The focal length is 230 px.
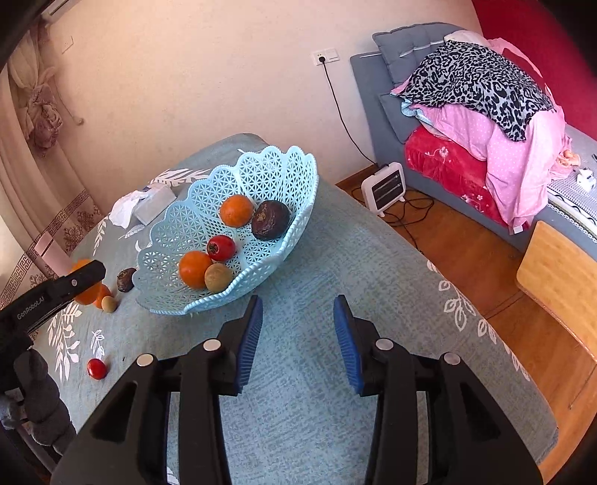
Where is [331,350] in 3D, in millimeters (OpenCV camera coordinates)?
(22, 63, 127)

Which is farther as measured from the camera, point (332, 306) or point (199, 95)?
point (199, 95)

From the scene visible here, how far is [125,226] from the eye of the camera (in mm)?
391

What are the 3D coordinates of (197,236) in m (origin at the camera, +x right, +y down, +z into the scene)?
(-0.124, -0.011, 0.272)

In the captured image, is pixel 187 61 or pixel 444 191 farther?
pixel 444 191

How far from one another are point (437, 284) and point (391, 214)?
47.03 inches

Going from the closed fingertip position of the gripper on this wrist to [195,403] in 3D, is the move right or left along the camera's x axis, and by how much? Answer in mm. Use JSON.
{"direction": "left", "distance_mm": 29}

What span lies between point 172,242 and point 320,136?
4.105 ft

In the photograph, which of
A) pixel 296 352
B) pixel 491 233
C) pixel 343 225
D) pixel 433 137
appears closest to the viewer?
pixel 296 352

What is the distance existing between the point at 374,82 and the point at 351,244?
4.614 feet

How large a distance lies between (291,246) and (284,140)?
121.0 centimetres

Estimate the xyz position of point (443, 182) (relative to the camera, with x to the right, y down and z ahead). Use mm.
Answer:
(788, -331, 1009)

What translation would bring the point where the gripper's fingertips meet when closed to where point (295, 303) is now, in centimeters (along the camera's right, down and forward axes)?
(-0.2, 0.6, 3.5)

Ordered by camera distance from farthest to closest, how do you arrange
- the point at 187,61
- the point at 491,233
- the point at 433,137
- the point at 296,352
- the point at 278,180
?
the point at 433,137 → the point at 491,233 → the point at 187,61 → the point at 278,180 → the point at 296,352

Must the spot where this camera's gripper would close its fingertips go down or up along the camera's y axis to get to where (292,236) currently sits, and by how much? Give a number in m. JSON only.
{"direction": "up", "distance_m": 0.042}

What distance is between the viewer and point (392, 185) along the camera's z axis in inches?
47.35

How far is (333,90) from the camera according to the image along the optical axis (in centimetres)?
114.3

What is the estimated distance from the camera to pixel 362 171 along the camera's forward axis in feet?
5.016

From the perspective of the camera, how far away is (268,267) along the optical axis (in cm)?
14.4

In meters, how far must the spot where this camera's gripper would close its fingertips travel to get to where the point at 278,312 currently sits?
0.040

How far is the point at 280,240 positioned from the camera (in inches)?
8.67

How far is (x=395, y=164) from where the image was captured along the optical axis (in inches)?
45.80

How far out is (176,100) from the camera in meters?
0.855

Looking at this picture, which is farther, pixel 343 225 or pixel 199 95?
pixel 199 95

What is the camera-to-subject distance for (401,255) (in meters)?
0.163

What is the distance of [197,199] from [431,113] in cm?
120.3

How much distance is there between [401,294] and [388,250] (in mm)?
40
